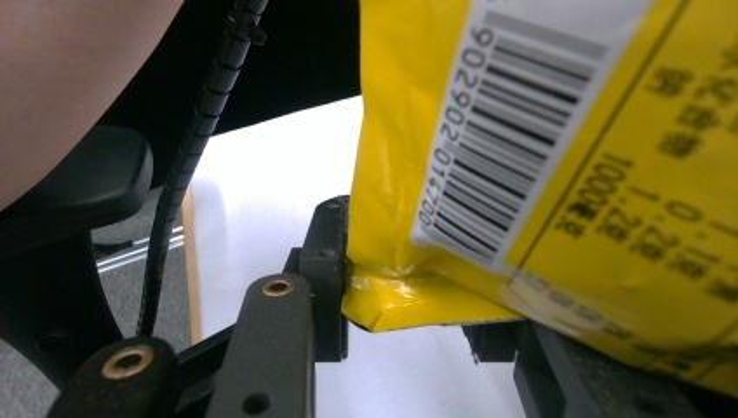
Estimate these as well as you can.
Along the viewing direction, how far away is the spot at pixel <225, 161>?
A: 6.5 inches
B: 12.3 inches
B

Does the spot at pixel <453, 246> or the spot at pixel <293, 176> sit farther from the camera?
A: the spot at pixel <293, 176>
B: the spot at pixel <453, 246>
A

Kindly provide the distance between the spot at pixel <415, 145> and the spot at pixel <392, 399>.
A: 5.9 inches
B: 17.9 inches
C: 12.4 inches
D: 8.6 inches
A

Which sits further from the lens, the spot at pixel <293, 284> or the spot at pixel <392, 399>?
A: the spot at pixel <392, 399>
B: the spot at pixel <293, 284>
A

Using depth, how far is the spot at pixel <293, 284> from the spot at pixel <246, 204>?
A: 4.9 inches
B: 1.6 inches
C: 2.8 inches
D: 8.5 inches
D

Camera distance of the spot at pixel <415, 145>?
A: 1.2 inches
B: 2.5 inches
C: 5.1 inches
B

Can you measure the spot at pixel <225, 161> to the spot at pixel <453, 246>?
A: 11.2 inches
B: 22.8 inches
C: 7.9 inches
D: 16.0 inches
A

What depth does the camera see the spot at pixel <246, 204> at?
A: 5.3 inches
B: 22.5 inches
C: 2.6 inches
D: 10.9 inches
D

